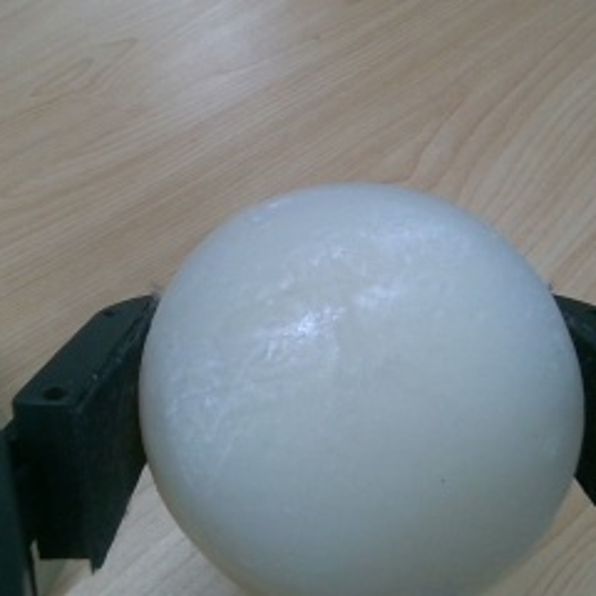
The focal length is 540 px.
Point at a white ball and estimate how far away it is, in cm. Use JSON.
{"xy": [361, 388], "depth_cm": 6.7}
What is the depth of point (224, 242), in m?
0.081
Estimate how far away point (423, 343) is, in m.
0.068
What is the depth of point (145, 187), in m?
0.234
